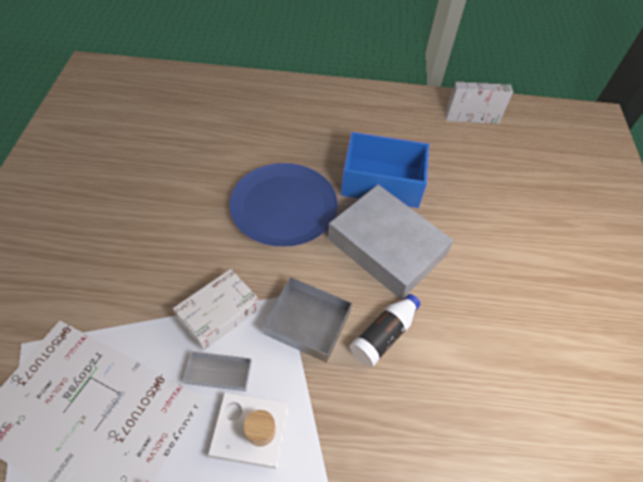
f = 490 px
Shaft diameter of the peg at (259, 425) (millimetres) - 46 millimeters
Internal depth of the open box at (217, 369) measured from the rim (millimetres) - 15 millimeters
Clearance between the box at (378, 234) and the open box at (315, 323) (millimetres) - 85 millimeters
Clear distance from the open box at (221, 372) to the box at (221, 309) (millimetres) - 9 millimeters
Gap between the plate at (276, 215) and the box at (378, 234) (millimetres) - 9 millimeters
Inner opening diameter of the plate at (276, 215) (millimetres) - 220 millimeters
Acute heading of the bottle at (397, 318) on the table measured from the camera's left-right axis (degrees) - 47°
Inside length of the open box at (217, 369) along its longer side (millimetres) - 98 millimeters
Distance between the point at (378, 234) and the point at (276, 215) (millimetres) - 218 millimeters
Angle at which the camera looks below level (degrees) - 55°
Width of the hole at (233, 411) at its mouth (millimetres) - 29 millimeters
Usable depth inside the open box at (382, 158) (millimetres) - 72 millimeters
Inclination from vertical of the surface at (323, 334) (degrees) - 90°
